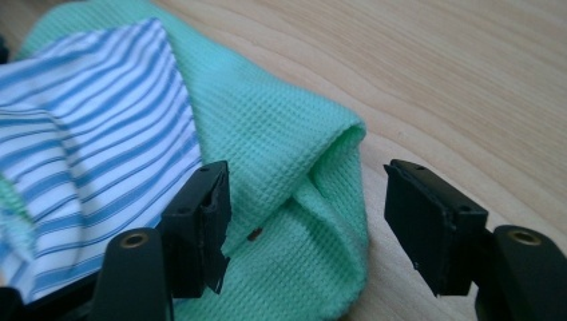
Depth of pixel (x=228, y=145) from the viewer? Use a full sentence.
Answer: The distance between the lens and pixel (x=228, y=145) is 0.101 metres.
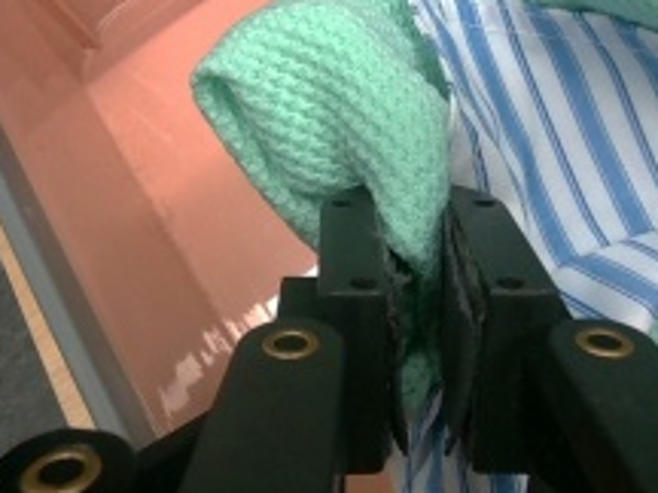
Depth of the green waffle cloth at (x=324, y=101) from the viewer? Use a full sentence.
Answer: The distance between the lens and the green waffle cloth at (x=324, y=101) is 0.100 metres.
